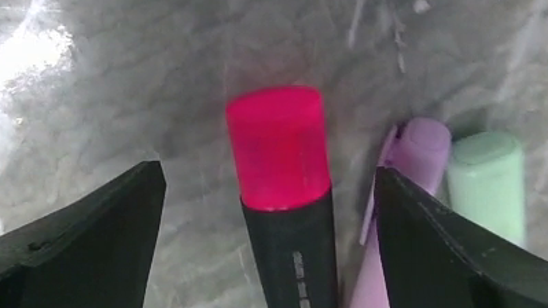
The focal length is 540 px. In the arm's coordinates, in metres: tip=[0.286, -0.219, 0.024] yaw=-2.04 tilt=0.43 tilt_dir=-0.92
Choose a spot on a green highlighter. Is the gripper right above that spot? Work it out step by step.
Green highlighter: at (485, 171)
Spot straight below the gripper: (268, 176)
Offset right in the picture ~ 0.065 m
Offset up in the picture ~ -0.004 m
Picture right, in the arm's axes = (cos(yaw), sin(yaw)) = (cos(-2.04), sin(-2.04)) = (-0.452, -0.892)
Picture up, in the arm's axes = (-sin(yaw), cos(yaw)) = (0.892, -0.452)
Move = offset right * picture right + offset up * picture up = 0.065 * (-0.452, -0.892) + (-0.004) * (0.892, -0.452) = (-0.033, -0.056) m
Goal = tip + move = (0.286, -0.219) + (-0.033, -0.056) = (0.253, -0.275) m
Distance to move = sqrt((-0.033)**2 + (-0.056)**2) = 0.065 m
Lined up (within 0.02 m)? 0.065 >= 0.02, so no
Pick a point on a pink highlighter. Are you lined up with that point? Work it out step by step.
Pink highlighter: at (418, 143)
Spot straight below the gripper: (268, 176)
Offset right in the picture ~ 0.044 m
Offset up in the picture ~ 0.007 m
Picture right, in the arm's axes = (cos(yaw), sin(yaw)) = (cos(-2.04), sin(-2.04)) = (-0.452, -0.892)
Picture up, in the arm's axes = (-sin(yaw), cos(yaw)) = (0.892, -0.452)
Move = offset right * picture right + offset up * picture up = 0.044 * (-0.452, -0.892) + 0.007 * (0.892, -0.452) = (-0.014, -0.042) m
Goal = tip + move = (0.286, -0.219) + (-0.014, -0.042) = (0.272, -0.261) m
Distance to move = sqrt((-0.014)**2 + (-0.042)**2) = 0.044 m
Lined up (within 0.02 m)? 0.044 >= 0.02, so no
